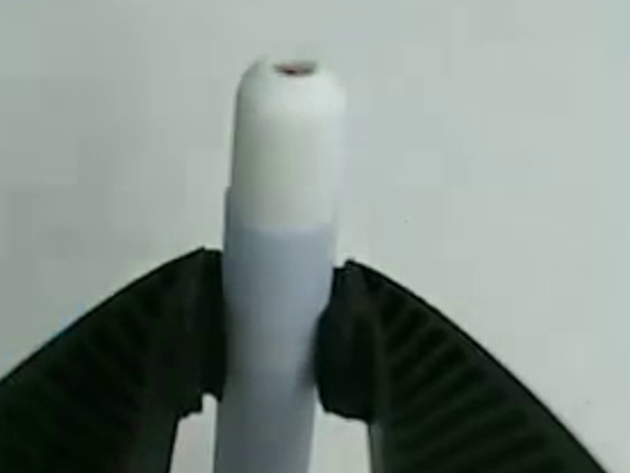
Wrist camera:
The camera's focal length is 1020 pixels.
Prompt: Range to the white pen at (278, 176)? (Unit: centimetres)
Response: Its depth is about 13.1 centimeters.

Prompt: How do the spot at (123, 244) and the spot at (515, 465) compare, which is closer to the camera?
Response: The spot at (515, 465) is nearer.

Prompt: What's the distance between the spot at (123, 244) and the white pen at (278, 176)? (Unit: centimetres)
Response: It's about 28.3 centimeters.

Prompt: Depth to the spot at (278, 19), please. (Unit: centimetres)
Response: Maybe 43.5 centimeters.

